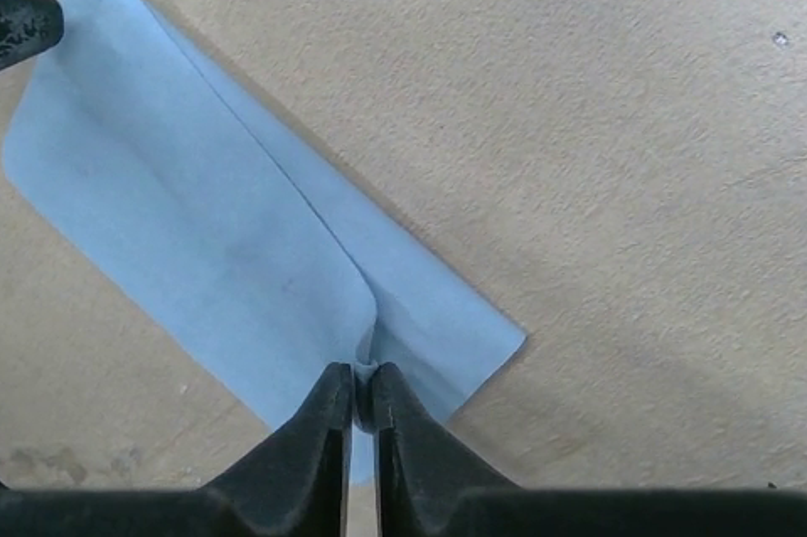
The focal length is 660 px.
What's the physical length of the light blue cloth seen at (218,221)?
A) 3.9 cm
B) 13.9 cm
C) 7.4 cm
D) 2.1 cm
B
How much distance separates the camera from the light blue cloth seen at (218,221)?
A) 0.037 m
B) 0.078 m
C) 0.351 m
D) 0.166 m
D
